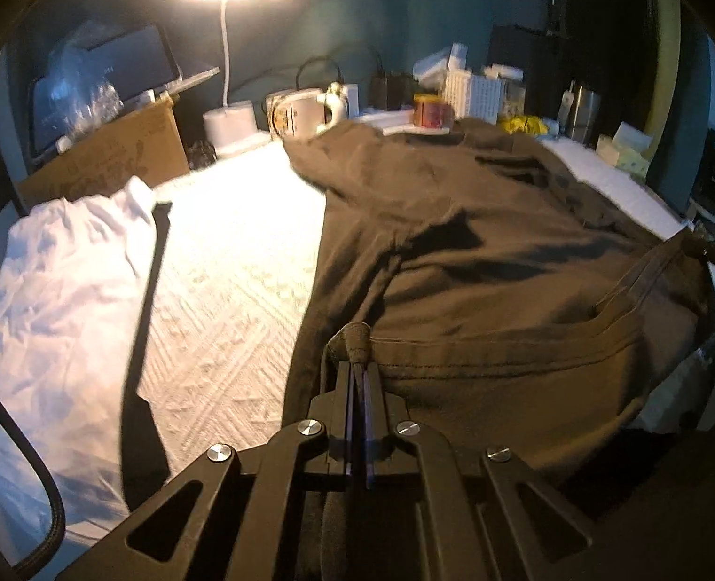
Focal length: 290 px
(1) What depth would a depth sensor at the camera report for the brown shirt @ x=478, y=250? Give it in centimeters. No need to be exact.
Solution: 21 centimeters
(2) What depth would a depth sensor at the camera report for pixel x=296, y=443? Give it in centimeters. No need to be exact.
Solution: 7 centimeters
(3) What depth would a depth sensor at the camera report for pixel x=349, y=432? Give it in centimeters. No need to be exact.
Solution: 8 centimeters
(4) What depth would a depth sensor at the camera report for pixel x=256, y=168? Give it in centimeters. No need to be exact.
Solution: 34 centimeters
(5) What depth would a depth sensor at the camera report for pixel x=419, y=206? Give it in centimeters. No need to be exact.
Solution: 25 centimeters
